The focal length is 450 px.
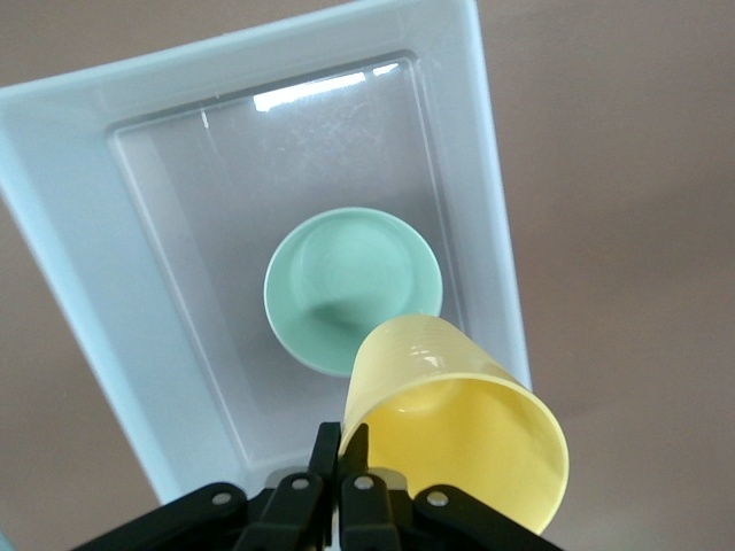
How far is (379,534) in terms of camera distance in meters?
0.090

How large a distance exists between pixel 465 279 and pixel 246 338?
182mm

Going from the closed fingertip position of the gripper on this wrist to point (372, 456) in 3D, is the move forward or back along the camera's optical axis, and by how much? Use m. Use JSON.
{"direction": "forward", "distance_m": 0.035}

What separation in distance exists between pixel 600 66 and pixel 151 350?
370 mm

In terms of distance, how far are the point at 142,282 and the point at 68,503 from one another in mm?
248

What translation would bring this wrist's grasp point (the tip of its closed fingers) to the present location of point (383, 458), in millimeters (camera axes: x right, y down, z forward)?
(16, 18, 37)

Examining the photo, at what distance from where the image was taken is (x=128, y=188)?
312 mm

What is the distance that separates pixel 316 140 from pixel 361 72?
0.054 meters

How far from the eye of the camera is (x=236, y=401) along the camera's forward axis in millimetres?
377

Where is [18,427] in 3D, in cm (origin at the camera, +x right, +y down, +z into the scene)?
(-29.6, 12.4, 37.2)

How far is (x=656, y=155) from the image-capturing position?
0.335 m

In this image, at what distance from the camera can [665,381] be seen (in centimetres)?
40.3

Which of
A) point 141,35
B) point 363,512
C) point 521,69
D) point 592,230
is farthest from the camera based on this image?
point 592,230

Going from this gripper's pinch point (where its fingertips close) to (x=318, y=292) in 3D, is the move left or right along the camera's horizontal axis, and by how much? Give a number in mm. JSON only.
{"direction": "left", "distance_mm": 31}

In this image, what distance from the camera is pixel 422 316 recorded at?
21.7 centimetres

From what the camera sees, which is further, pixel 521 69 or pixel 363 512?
pixel 521 69

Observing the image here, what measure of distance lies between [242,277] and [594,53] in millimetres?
301

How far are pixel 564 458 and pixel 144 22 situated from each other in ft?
1.107

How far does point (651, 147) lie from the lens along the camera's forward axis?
1.092ft

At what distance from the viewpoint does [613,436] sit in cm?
42.0

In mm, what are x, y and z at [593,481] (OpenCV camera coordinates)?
(220, 199, 437)

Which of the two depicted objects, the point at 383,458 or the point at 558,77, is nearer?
the point at 383,458

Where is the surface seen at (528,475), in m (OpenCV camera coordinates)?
(0.059, 0.073, 0.166)

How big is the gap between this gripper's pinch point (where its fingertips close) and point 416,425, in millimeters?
67

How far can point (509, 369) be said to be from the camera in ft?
1.114

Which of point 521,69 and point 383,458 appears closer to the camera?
point 383,458

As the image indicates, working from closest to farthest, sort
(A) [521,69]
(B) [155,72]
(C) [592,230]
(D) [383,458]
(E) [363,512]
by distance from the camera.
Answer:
(E) [363,512], (D) [383,458], (B) [155,72], (A) [521,69], (C) [592,230]
